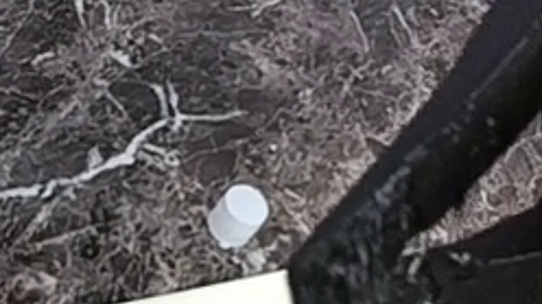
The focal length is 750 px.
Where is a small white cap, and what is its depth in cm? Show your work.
Position in the image: (237, 217)
Opposite edges: (216, 237), (261, 193)
Apparent size = sqrt((261 - 216)^2 + (237 - 193)^2) = 63 px
Real size: about 3.1 cm
Depth = focal length * real size / apparent size = 750 * 3.1 / 63 = 36.9 cm
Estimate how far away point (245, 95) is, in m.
0.44
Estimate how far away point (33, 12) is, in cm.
41.9
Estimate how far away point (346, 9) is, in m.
0.54
